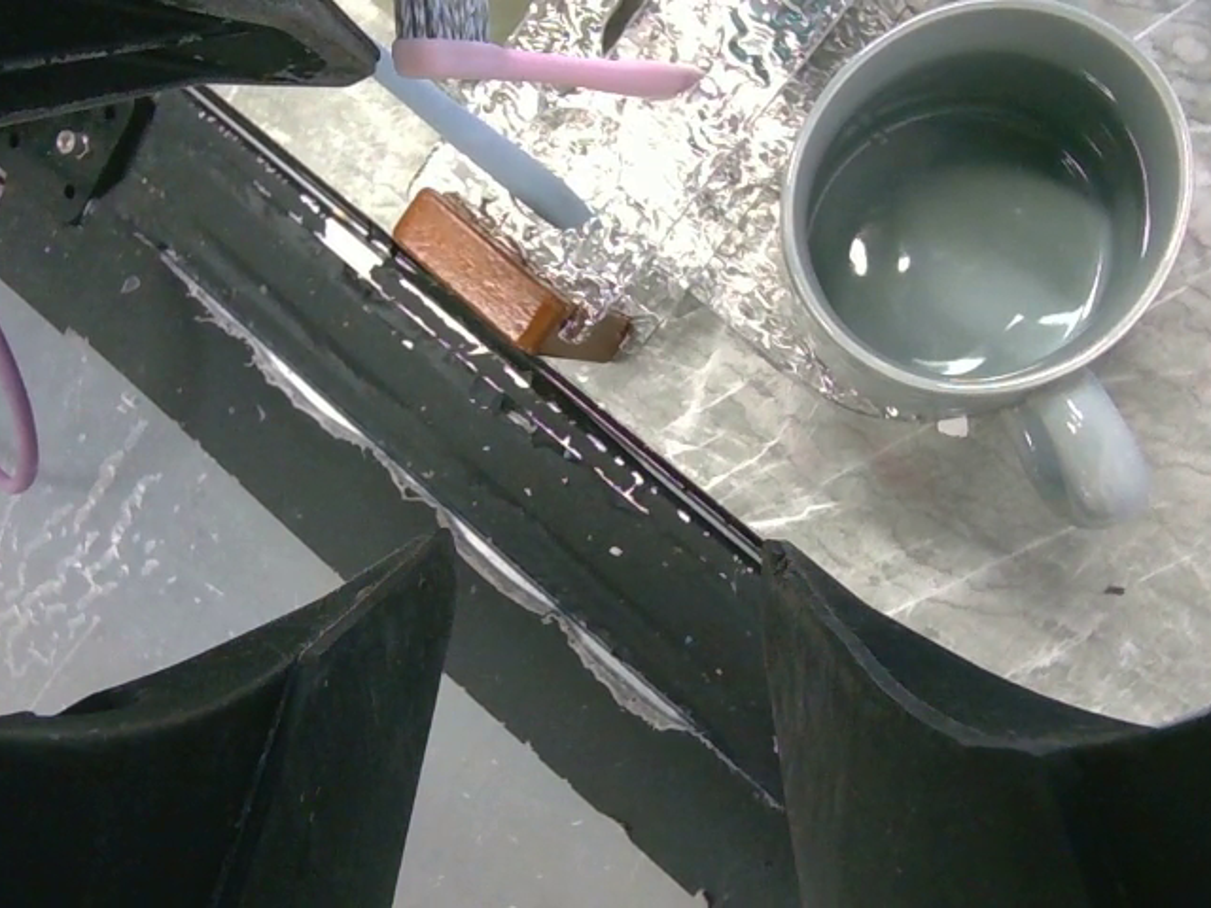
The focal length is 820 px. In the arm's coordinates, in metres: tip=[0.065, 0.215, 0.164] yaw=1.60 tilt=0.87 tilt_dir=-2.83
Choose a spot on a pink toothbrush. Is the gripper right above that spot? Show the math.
Pink toothbrush: at (443, 48)
Spot straight below the gripper: (755, 481)
Offset right in the picture ≈ -0.015 m
Offset up in the picture ≈ 0.080 m
Picture right, in the arm's axes = (cos(yaw), sin(yaw)) = (cos(1.60), sin(1.60)) = (-0.029, 1.000)
Picture up, in the arm's axes = (-sin(yaw), cos(yaw)) = (-1.000, -0.029)
Move = offset right × picture right + offset up × picture up = -0.015 × (-0.029, 1.000) + 0.080 × (-1.000, -0.029) = (-0.080, -0.017) m
New position = tip + move = (0.065, 0.215) + (-0.080, -0.017) = (-0.015, 0.198) m
Length of the move = √((-0.080)² + (-0.017)²) = 0.082 m
Lined up (within 0.02 m)? 0.082 ≥ 0.02, so no
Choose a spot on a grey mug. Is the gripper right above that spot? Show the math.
Grey mug: at (1083, 462)
Spot straight below the gripper: (755, 481)
Offset right in the picture ≈ 0.091 m
Offset up in the picture ≈ 0.013 m
Picture right, in the arm's axes = (cos(yaw), sin(yaw)) = (cos(1.60), sin(1.60)) = (-0.029, 1.000)
Picture up, in the arm's axes = (-sin(yaw), cos(yaw)) = (-1.000, -0.029)
Move = offset right × picture right + offset up × picture up = 0.091 × (-0.029, 1.000) + 0.013 × (-1.000, -0.029) = (-0.016, 0.091) m
New position = tip + move = (0.065, 0.215) + (-0.016, 0.091) = (0.049, 0.306) m
Length of the move = √((-0.016)² + 0.091²) = 0.092 m
Lined up (within 0.02 m)? 0.092 ≥ 0.02, so no
